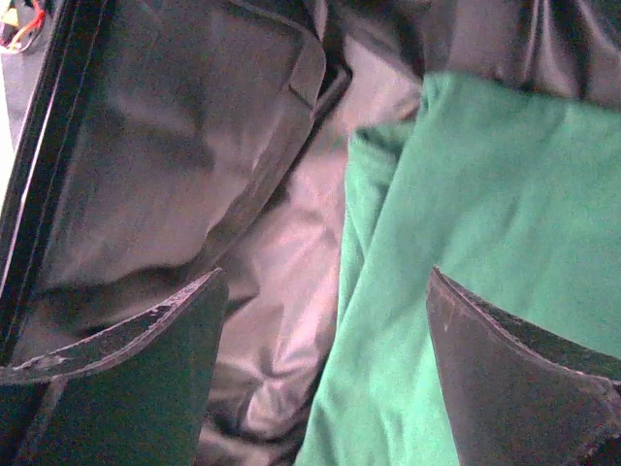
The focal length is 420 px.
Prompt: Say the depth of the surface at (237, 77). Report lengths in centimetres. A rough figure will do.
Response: 22cm.

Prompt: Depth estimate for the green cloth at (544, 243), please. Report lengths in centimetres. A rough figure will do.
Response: 19cm.

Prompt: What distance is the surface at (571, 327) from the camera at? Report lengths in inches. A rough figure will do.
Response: 7in.

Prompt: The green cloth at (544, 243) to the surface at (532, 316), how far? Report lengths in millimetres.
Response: 34mm.

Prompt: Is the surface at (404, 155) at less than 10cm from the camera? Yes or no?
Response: No.

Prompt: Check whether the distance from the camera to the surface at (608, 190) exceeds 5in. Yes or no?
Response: Yes.

